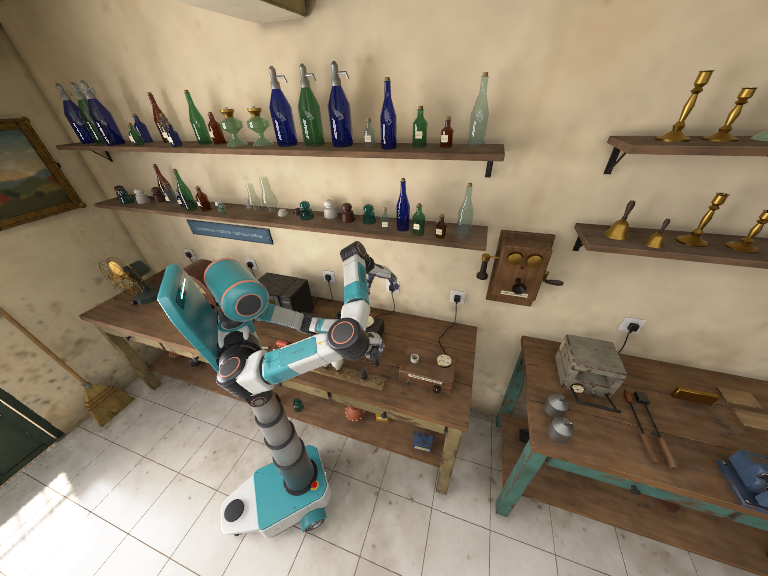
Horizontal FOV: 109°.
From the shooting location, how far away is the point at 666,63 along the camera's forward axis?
858 millimetres

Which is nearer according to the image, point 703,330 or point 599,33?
point 599,33

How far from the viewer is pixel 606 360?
1216mm

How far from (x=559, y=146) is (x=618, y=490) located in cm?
183.3

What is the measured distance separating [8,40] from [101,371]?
7.217 ft

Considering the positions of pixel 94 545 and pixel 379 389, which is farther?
pixel 94 545

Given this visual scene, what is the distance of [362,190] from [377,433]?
4.989 feet

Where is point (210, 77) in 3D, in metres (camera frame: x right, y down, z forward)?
(-0.842, -1.022, 1.335)

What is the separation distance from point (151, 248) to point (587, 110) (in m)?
2.98

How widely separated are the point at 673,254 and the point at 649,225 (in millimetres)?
221

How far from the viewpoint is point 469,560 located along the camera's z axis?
1456 millimetres

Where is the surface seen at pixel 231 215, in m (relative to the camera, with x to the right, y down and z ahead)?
(-0.864, -0.411, 1.557)

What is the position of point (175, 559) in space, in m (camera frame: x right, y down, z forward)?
(-1.138, 1.482, 1.500)

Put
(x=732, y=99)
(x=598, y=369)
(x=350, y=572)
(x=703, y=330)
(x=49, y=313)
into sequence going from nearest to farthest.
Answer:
(x=732, y=99), (x=598, y=369), (x=703, y=330), (x=350, y=572), (x=49, y=313)

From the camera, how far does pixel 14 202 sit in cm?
166.7

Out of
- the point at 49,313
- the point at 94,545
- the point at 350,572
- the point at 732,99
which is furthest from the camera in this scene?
the point at 49,313

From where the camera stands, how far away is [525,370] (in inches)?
55.18

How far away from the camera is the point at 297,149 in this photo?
1182 mm

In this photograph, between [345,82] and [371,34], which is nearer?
[371,34]

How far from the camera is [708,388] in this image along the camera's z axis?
128.0 centimetres

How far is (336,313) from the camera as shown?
1.68m

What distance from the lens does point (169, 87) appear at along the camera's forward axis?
1.43 m

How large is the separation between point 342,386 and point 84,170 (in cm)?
240.8
